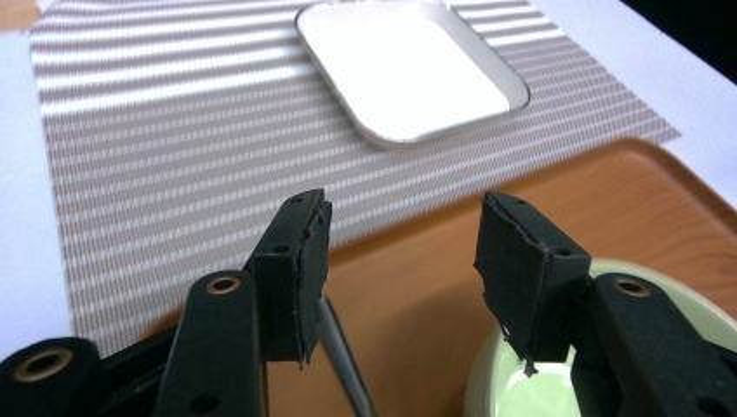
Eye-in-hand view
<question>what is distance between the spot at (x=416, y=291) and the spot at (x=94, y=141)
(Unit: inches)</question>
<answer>Roughly 7.8 inches.</answer>
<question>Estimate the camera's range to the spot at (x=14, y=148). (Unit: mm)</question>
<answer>That's 201 millimetres.</answer>
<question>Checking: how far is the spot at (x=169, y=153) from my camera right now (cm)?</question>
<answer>Looks like 21.8 centimetres.</answer>
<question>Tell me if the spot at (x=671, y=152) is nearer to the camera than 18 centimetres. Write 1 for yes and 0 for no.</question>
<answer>0</answer>
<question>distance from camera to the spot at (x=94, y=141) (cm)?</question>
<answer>Roughly 21.3 centimetres.</answer>
